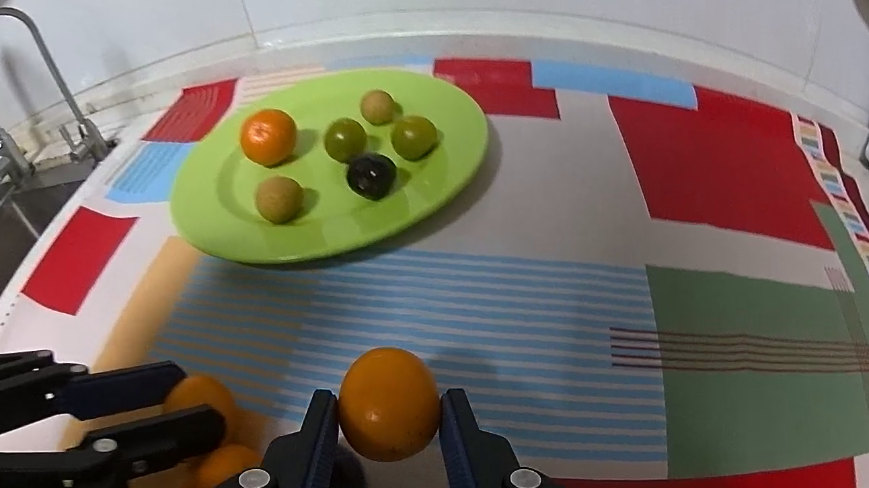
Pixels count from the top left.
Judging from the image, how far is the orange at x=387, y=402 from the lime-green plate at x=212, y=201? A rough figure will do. around 20 centimetres
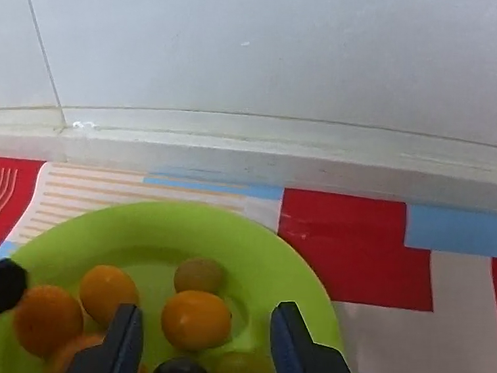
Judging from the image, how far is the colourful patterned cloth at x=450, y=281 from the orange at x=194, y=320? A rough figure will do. around 16 centimetres
